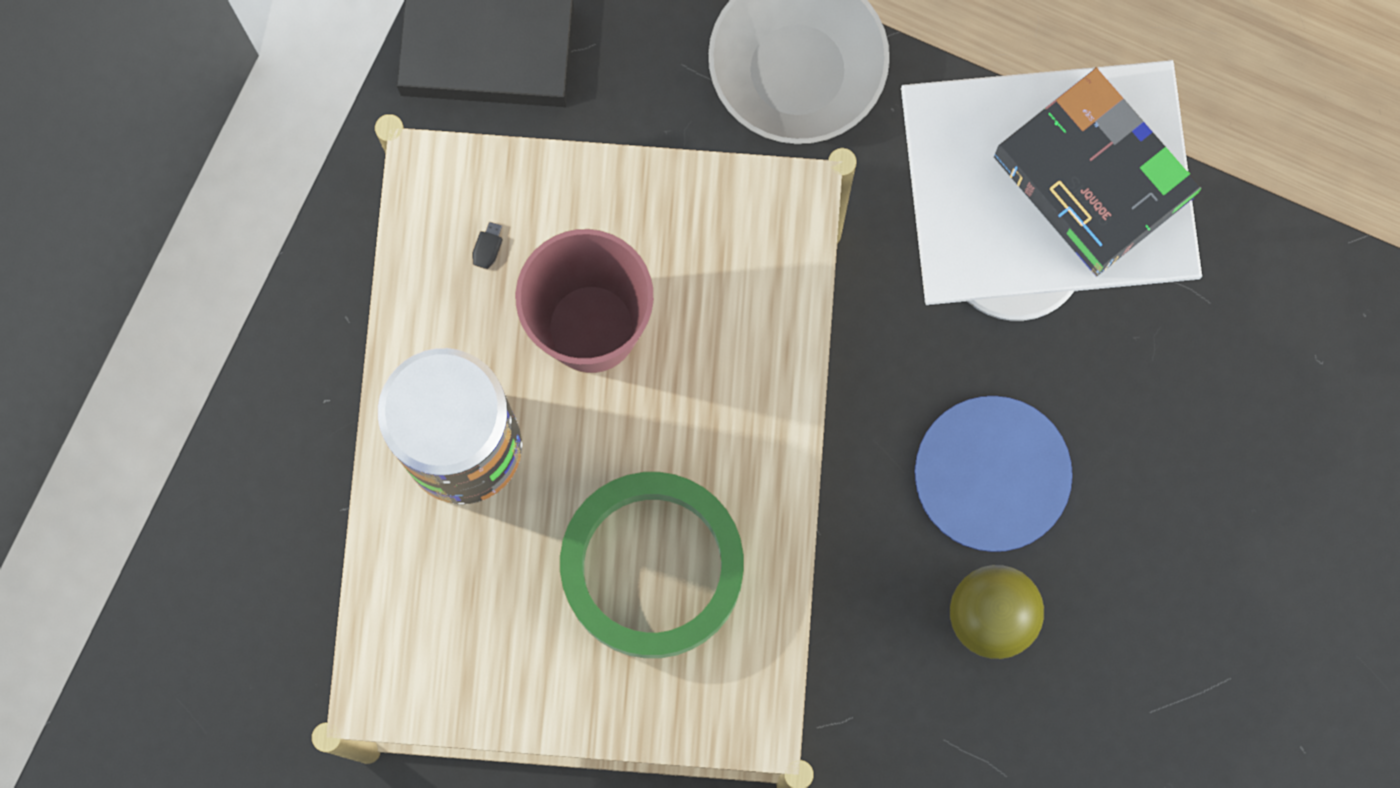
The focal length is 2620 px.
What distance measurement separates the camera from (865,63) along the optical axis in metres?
1.668

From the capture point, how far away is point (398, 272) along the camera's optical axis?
1479mm

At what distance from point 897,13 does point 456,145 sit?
2.805 ft

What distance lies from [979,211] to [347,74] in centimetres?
128.6

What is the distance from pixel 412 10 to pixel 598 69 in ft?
0.407

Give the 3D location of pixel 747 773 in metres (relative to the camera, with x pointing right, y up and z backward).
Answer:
(0.029, -0.231, -1.591)

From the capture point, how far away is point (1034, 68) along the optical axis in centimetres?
224.7

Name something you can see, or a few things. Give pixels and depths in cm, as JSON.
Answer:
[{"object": "ball", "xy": [996, 612], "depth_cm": 156.4}, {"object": "coaster", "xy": [993, 474], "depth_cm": 163.2}]

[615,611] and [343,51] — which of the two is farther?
[343,51]

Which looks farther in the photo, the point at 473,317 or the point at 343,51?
the point at 343,51

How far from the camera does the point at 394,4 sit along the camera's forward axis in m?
2.652

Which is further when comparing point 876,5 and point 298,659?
point 876,5

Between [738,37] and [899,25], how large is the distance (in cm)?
64.6

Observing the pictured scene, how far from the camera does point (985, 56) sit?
2272 mm

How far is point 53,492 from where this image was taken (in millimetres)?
2565

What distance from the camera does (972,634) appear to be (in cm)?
157.3

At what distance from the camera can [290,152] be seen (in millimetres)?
2625

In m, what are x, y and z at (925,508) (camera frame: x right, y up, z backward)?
(0.140, -0.071, -1.628)
